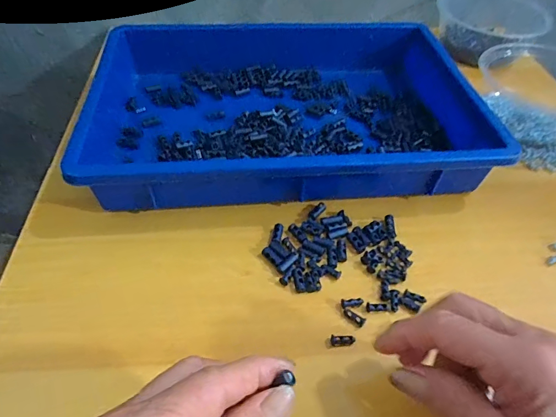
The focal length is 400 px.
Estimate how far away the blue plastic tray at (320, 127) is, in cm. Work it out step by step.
Opposite edges: (61, 158), (522, 149)
Real size ≈ 47.7 cm
Size in pixels = √((522 − 61)² + (158 − 149)²) = 461 px
Depth = focal length × real size / size in pixels = 400 × 47.7 / 461 = 41.4 cm
